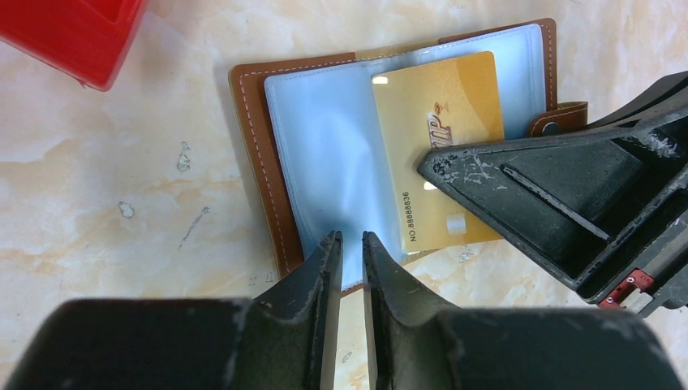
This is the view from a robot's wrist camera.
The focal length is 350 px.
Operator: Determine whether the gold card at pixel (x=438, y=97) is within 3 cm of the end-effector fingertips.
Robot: no
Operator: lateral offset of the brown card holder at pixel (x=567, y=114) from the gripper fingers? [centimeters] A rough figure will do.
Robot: 10 cm right
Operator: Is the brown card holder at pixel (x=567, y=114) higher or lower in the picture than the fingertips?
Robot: higher
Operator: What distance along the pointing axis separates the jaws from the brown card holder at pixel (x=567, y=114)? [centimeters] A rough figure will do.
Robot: 6 cm
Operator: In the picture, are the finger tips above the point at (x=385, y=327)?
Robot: yes
